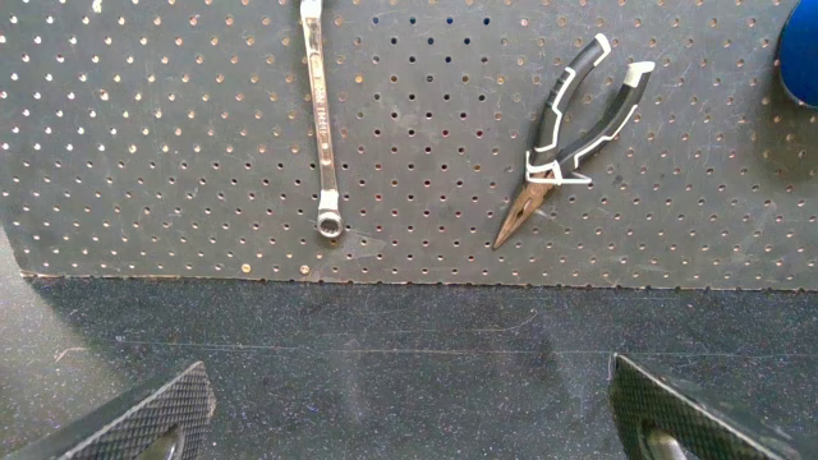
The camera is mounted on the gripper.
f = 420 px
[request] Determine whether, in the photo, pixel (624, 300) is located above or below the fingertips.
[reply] above
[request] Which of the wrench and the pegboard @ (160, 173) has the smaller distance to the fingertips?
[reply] the wrench
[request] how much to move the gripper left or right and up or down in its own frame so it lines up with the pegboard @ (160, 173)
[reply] 21 cm left; 3 cm down
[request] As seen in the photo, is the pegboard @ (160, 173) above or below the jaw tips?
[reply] above
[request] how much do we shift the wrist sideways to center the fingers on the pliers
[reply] 10 cm right
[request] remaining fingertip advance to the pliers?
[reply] ~23 cm
